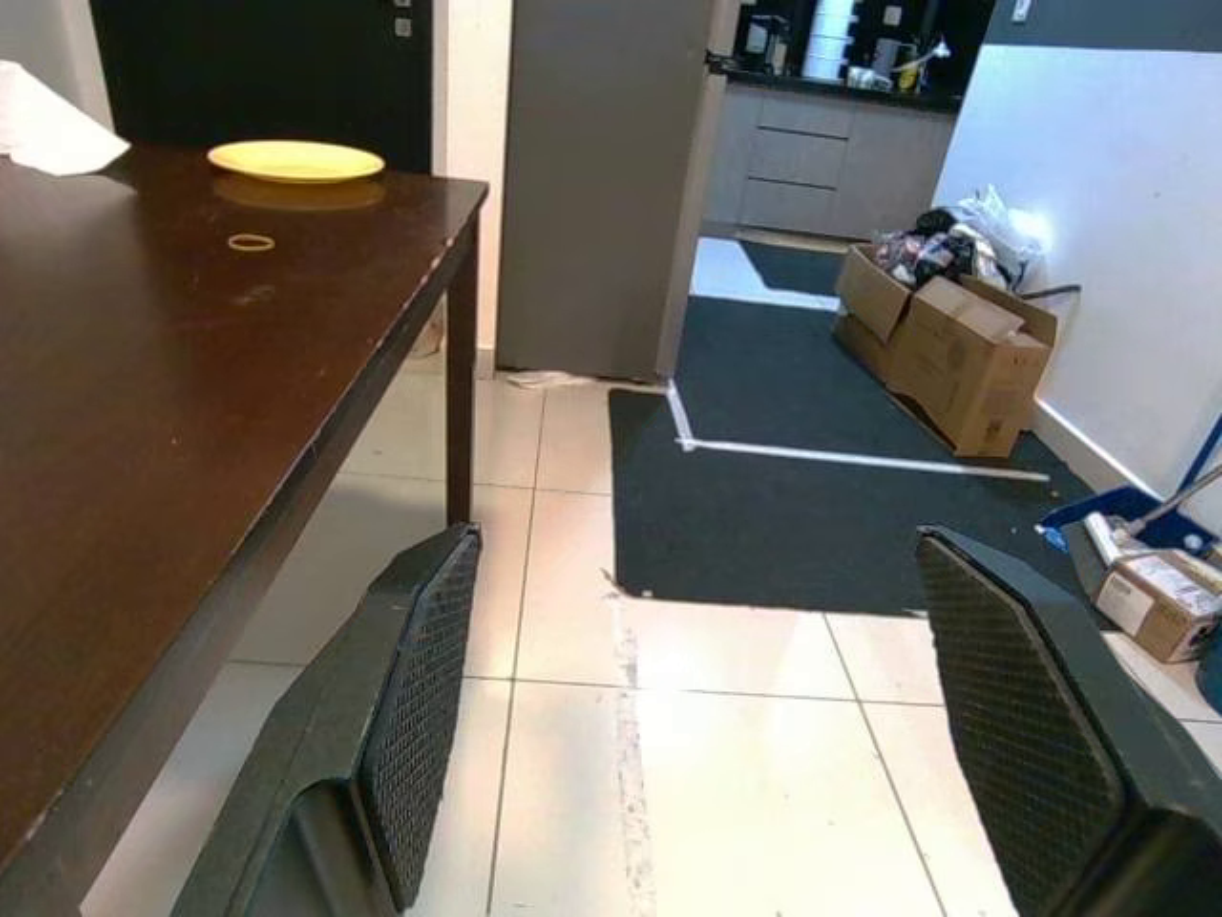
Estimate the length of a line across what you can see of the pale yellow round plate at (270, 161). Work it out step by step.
Real size ≈ 21.1 cm
Opposite edges: (210, 161), (382, 161)
Size in pixels = 382 - 210 = 172 px
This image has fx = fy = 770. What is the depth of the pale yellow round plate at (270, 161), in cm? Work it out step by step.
Distance = focal length · real size / size in pixels = 770 · 21.1 / 172 = 94.5 cm
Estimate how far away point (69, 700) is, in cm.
25.7
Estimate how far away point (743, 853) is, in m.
0.926
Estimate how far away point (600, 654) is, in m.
1.179
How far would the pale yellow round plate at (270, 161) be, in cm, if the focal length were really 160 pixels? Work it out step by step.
Distance = focal length · real size / size in pixels = 160 · 21.1 / 172 = 19.6 cm
